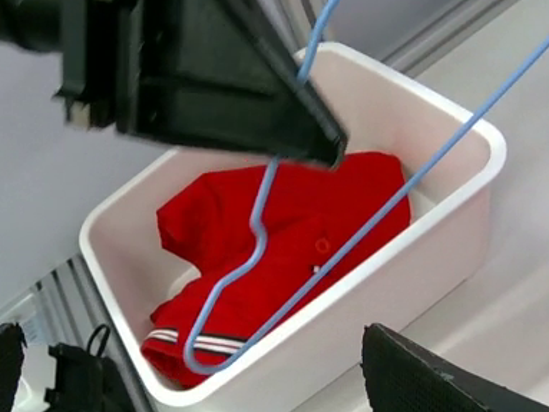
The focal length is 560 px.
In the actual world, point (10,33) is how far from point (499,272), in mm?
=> 502
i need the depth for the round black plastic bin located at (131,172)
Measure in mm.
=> Can't see any round black plastic bin
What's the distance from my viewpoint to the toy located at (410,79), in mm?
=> Can't see any toy
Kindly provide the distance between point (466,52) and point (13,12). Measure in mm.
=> 683
